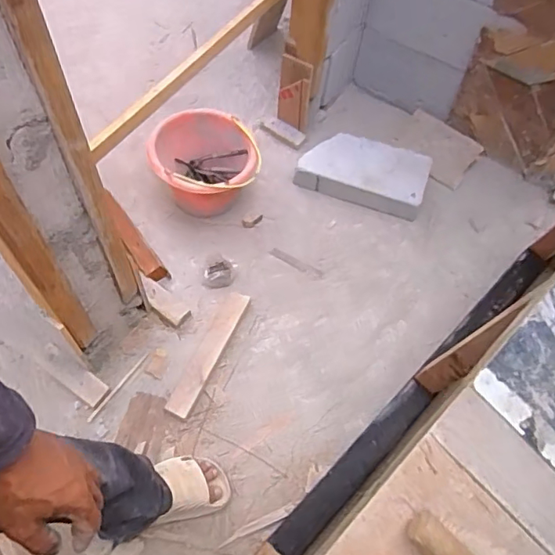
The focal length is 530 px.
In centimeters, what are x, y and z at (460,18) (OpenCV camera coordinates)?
(49.3, -69.9, 143.1)

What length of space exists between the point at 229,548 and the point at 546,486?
0.707m

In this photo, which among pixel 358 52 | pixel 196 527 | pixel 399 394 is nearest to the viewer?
pixel 196 527

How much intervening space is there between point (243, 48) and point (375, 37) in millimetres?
495

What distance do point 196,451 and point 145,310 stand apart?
36.6cm

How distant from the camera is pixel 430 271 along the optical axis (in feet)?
4.879

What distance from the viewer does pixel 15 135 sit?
68.4cm

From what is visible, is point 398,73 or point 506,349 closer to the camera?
point 506,349

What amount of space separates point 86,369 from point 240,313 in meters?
0.394

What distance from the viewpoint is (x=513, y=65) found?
1.423 meters

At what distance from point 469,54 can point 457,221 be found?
46.4 cm

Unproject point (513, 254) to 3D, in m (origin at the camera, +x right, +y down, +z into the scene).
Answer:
(0.668, -0.065, 1.514)

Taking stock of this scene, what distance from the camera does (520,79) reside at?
1439 mm

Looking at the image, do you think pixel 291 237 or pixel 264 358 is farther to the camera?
pixel 291 237

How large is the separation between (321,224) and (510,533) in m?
1.036

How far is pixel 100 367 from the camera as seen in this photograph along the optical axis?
4.250 ft

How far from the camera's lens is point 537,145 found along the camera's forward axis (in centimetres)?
156.0

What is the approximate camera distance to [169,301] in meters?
1.353

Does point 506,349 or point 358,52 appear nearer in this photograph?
point 506,349

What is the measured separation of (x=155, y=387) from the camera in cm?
126.9

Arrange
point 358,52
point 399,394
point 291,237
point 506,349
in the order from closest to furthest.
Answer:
point 506,349
point 399,394
point 291,237
point 358,52

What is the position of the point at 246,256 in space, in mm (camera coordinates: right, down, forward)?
(-86, -59, 1473)

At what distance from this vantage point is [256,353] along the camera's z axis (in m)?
1.341
